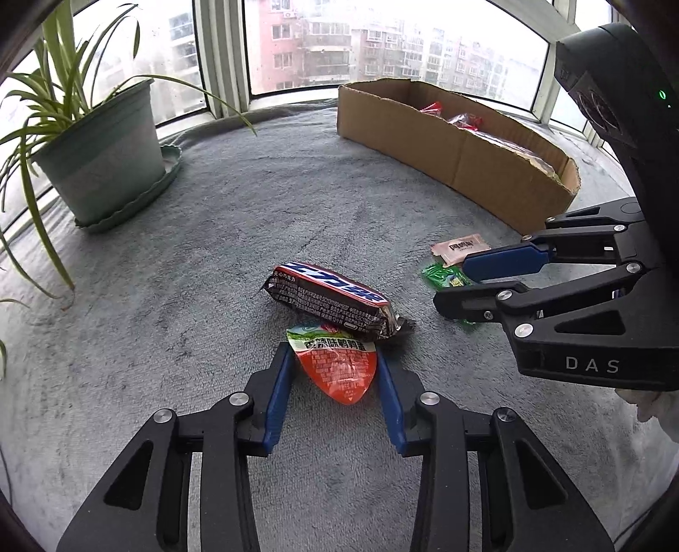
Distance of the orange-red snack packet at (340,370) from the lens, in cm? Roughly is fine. It's roughly 10 cm from the lens.
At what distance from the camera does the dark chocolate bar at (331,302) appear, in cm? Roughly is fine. About 11 cm from the camera.
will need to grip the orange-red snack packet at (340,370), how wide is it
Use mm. 35 mm, roughly.
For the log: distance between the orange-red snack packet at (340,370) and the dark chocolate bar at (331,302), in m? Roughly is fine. About 0.03 m, straight-line.
